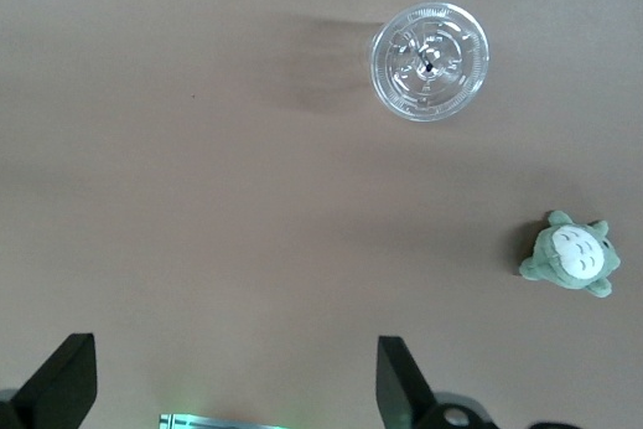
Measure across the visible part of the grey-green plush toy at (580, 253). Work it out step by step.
Real span ≈ 10.3 cm
Edge pixels: (535, 242), (619, 263)
Span in pixels = √((619 − 535)² + (263 − 242)²) = 87 px
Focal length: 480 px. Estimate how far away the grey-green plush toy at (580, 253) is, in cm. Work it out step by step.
Distance = focal length × real span ÷ span in pixels = 480 × 10.3 ÷ 87 = 56.8 cm
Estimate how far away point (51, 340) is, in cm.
65.7
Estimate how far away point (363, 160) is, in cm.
57.6
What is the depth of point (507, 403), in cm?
68.9
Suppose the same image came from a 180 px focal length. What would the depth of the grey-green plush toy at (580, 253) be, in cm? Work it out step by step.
Distance = focal length × real span ÷ span in pixels = 180 × 10.3 ÷ 87 = 21.3 cm
